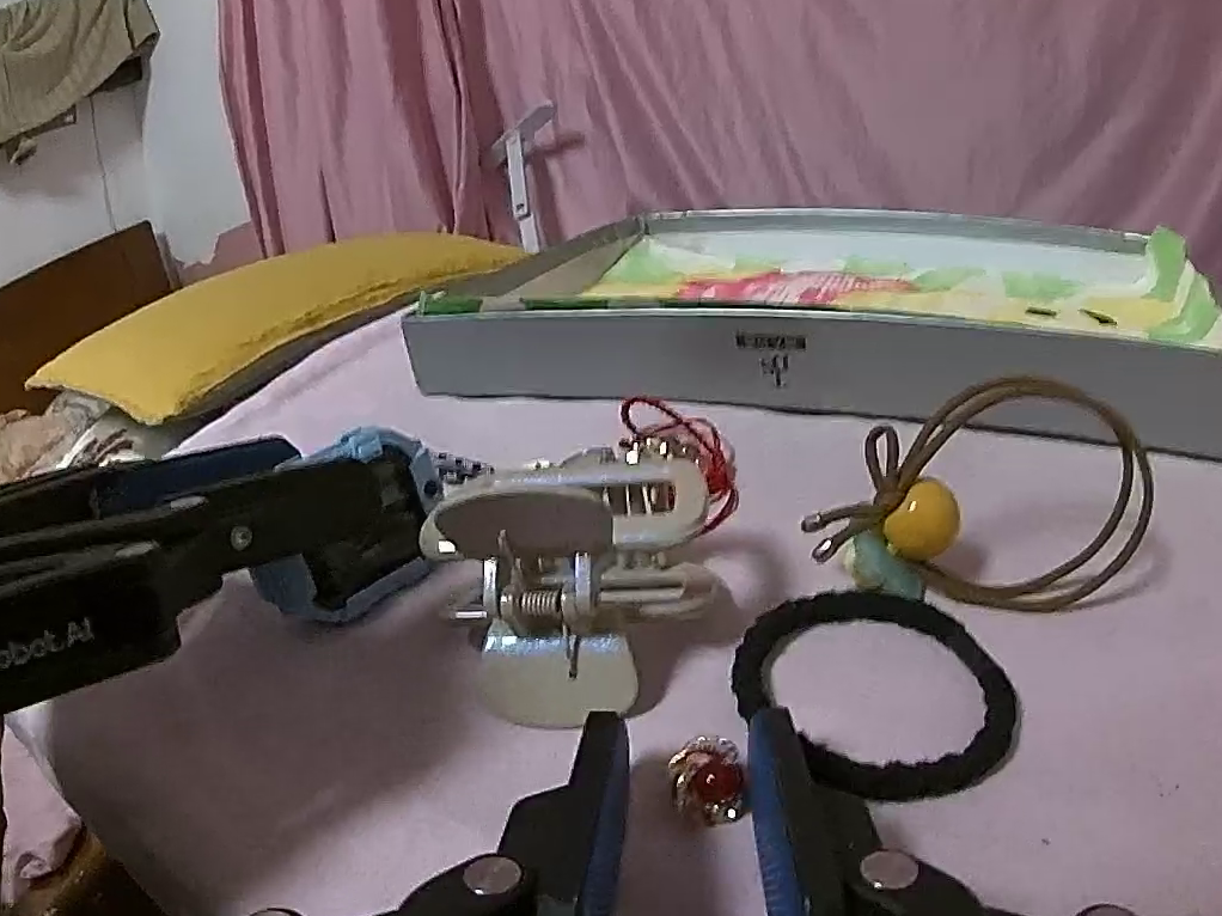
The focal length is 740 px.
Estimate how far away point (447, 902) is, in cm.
7.1
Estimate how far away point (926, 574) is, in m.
0.16
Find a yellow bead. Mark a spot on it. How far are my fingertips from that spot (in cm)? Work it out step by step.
Where the fingertips would meet: pixel (693, 753), depth ≈ 12.9 cm
Yellow bead: pixel (926, 523), depth ≈ 15.3 cm
Ahead = object depth − fingertip depth = 15.3 − 12.9 = 2.4 cm
Right of the fingertips ≈ 5.0 cm
Down from the fingertips ≈ -4.2 cm
Total distance = √(ahead² + right² + down²) = √(2.4² + 5.0² + (-4.2)²) = 7.0 cm
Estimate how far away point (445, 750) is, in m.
0.14
